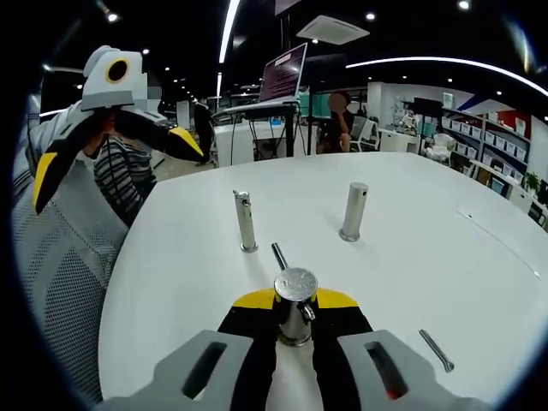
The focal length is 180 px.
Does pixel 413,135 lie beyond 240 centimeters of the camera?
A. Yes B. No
A
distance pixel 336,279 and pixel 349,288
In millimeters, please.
15 millimeters
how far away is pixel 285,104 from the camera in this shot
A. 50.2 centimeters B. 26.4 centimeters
A
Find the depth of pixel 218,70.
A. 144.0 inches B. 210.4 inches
A
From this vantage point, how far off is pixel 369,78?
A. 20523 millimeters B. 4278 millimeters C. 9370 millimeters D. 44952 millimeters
B
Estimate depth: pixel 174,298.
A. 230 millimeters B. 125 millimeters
B
